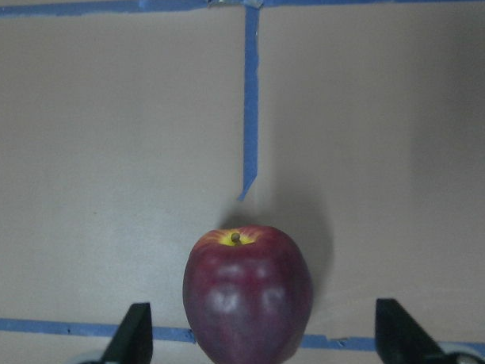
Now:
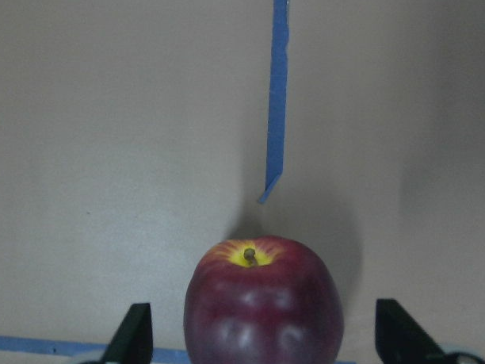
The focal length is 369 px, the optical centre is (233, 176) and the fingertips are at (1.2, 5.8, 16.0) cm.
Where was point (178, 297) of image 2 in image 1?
[173, 282]
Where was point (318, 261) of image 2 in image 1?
[291, 241]
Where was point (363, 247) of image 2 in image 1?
[333, 235]
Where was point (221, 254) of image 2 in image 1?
[212, 238]
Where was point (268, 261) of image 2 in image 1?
[251, 241]
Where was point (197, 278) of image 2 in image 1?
[194, 257]
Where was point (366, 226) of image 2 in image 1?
[331, 218]
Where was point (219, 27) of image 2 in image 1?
[200, 55]
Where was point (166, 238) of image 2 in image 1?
[161, 232]
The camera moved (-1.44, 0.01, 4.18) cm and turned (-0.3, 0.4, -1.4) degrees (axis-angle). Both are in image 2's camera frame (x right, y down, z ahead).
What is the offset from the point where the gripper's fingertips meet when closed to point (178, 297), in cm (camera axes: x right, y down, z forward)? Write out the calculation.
Same point in image 1: (173, 282)
Lens distortion: small
Without the rotation = (173, 282) rotated by (0.3, -0.4, 1.4) degrees = (168, 279)
Disparity in y = 279 − 297 = -18 px
Pixels from centre = 279 − 176 = 103 px
Depth = (focal length × move down − pixels from centre × move ahead) ÷ disparity = (369 × 0.01 − 103 × 4.18) ÷ (-18) = (3.69 − 430.54) ÷ (-18) = -426.85 ÷ (-18) = 23.7 cm
Right of the camera = (x − centre x) × depth ÷ focal length = (178 − 233) × 23.7 ÷ 369 = -3.5 cm
Down from the camera = (y − centre y) × depth ÷ focal length = (297 − 176) × 23.7 ÷ 369 = 7.8 cm
From the fingertips = (right, down, depth) − fingertips = (-3.5, 7.8, 23.7) − (1.2, 5.8, 16.0) = (-4.7, 2.0, 7.7) cm
Would the fingertips close on that exact spot? no
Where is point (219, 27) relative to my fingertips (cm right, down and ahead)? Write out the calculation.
Same point in image 1: (200, 55)
Lens distortion: small
Without the rotation = (200, 55) rotated by (0.3, -0.4, 1.4) degrees = (200, 52)
Disparity in y = 52 − 27 = 25 px
Pixels from centre = 52 − 176 = -124 px
Depth = (focal length × move down − pixels from centre × move ahead) ÷ disparity = (369 × 0.01 − (-124) × 4.18) ÷ 25 = (3.69 − (-518.32)) ÷ 25 = 522.01 ÷ 25 = 20.9 cm
Right of the camera = (x − centre x) × depth ÷ focal length = (219 − 233) × 20.9 ÷ 369 = -0.8 cm
Down from the camera = (y − centre y) × depth ÷ focal length = (27 − 176) × 20.9 ÷ 369 = -8.4 cm
From the fingertips = (right, down, depth) − fingertips = (-0.8, -8.4, 20.9) − (1.2, 5.8, 16.0) = (-2.0, -14.2, 4.9) cm
Would the fingertips close on that exact spot? no
